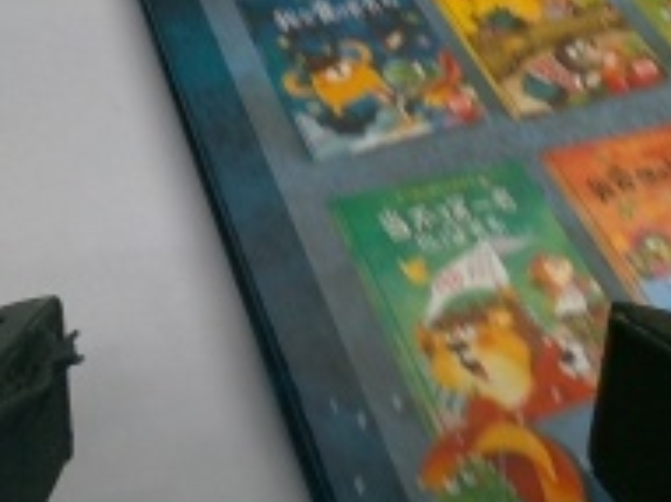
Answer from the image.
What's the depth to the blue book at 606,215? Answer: 16.2 centimeters
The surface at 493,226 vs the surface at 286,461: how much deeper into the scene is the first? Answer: 3.4 centimeters
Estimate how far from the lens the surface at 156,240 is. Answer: 14.4 centimeters
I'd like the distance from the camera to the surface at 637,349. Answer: 9.2 centimeters
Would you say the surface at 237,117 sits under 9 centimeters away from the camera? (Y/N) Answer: N
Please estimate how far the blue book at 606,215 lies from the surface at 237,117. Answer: 7.9 centimeters
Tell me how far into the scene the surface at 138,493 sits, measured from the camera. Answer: 11.2 centimeters
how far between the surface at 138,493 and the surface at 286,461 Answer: 2.5 centimeters
